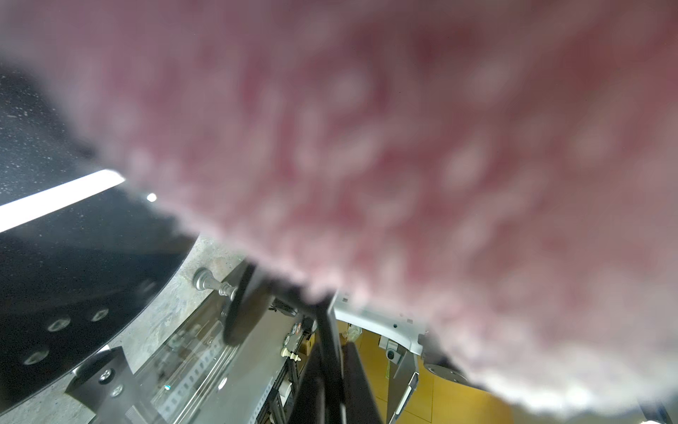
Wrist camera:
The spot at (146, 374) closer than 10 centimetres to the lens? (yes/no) No
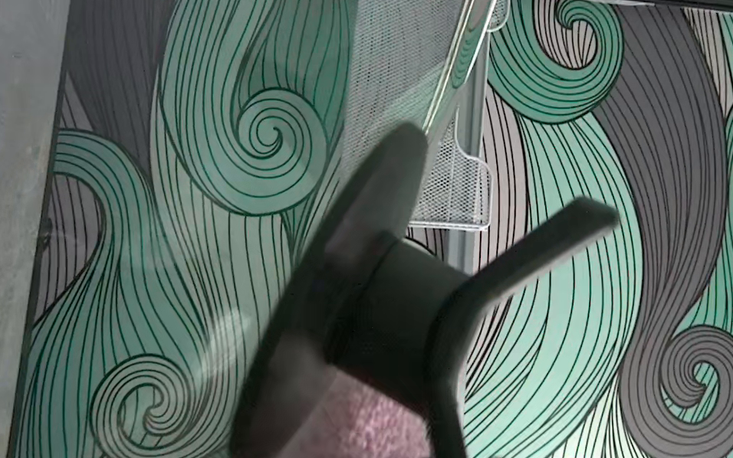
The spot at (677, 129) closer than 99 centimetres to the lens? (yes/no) Yes
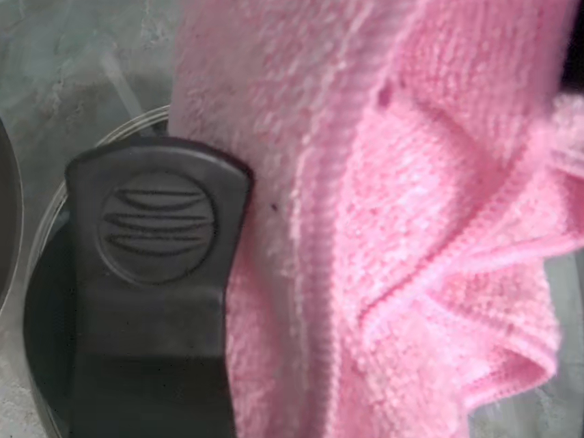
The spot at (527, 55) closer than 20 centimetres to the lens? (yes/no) Yes
